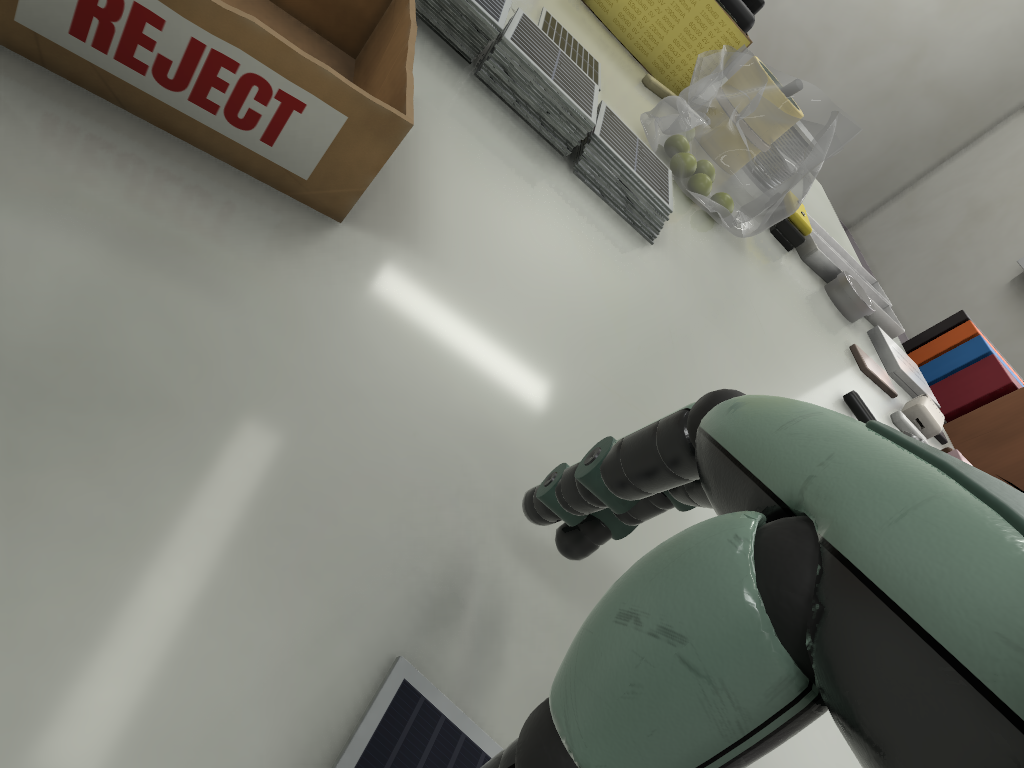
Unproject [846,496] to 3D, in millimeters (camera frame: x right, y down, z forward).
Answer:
(37, 12, 71)

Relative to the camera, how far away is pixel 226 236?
20.4cm

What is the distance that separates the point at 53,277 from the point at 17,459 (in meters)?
0.051

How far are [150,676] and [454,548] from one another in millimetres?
88

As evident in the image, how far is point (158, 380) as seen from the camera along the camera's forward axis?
163 millimetres

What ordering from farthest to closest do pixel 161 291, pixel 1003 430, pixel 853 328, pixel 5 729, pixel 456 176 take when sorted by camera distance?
1. pixel 1003 430
2. pixel 853 328
3. pixel 456 176
4. pixel 161 291
5. pixel 5 729

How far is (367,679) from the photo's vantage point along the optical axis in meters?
0.157

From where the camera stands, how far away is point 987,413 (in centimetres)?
93.0

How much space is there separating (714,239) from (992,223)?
9.582ft

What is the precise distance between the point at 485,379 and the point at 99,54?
15.9cm

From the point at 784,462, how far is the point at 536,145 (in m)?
0.381

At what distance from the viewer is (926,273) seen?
289.9 cm

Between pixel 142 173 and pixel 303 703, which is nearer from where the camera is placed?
pixel 303 703

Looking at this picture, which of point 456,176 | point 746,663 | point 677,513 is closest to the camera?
point 746,663

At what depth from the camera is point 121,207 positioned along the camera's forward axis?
184 mm

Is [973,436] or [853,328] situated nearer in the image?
[853,328]

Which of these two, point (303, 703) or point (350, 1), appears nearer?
point (303, 703)

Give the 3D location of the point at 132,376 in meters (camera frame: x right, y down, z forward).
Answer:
(-0.093, -0.002, 0.159)

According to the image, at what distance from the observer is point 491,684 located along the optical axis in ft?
0.589

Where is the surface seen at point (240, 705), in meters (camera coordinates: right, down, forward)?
(-0.057, 0.068, 0.136)

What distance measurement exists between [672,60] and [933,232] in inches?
111.57

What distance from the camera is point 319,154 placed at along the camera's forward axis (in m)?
0.222

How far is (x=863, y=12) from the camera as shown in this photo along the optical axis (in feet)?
9.380
